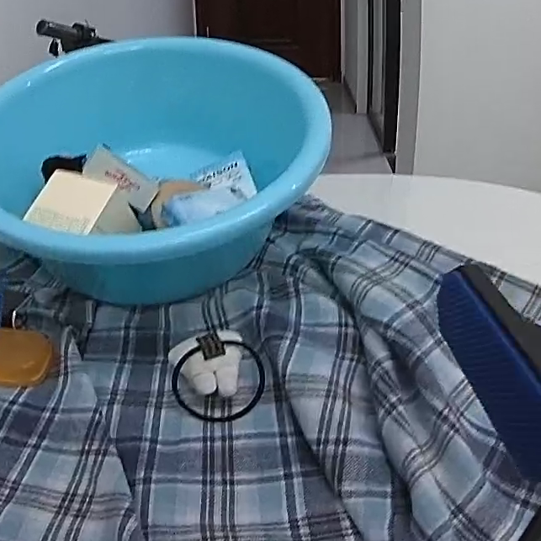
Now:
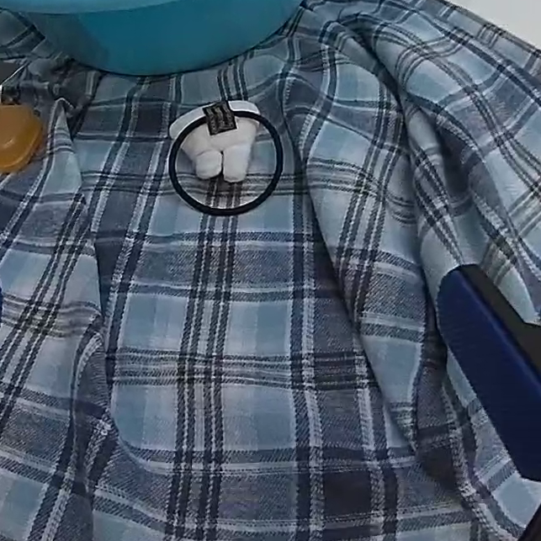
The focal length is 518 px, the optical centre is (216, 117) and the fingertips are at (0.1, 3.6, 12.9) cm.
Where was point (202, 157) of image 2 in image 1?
[198, 378]
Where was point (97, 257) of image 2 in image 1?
[120, 458]
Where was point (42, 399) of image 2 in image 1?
out of view
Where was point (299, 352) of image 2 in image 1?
[295, 516]
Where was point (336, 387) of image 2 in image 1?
[327, 538]
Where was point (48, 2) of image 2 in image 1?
[62, 252]
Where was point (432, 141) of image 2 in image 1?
[384, 351]
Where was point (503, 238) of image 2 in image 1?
[446, 416]
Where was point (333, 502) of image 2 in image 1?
out of view
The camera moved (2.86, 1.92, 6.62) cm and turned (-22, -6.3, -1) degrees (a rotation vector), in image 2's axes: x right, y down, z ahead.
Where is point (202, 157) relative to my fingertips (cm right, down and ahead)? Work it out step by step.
In image 1: (198, 378)
Lens distortion: large, but it mostly cancels out here
Without the rotation = (198, 378) rotated by (22, 6.3, 1) degrees = (252, 160)
Parallax in x = 252 - 202 = 50 px
Pixels from centre = 252 - 216 = 36 px
Depth = (focal length * move right - pixels from centre * move ahead) / parallax = (518 * 2.86 - 36 * 6.62) / 50 = (1481.48 - 238.32) / 50 = 1243.16 / 50 = 24.9 cm
Right of the camera = (x - centre x) * depth / focal length = (202 - 216) * 24.9 / 518 = -0.7 cm
Down from the camera = (y - centre y) * depth / focal length = (157 - 117) * 24.9 / 518 = 1.9 cm
Offset = (right, down, depth) - fingertips = (-0.7, 1.9, 24.9) - (0.1, 3.6, 12.9) = (-0.8, -1.7, 12.0) cm
Between the fingers? no
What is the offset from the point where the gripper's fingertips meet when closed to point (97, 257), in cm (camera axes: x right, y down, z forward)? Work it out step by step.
In image 1: (120, 458)
Lens distortion: too large to triangulate
Estimated depth ~ 22.5 cm
Right of the camera ~ -5.4 cm
Down from the camera ~ 6.4 cm
Offset = (right, down, depth) - fingertips = (-5.4, 6.4, 22.5) - (0.1, 3.6, 12.9) = (-5.5, 2.8, 9.6) cm
Between the fingers? no
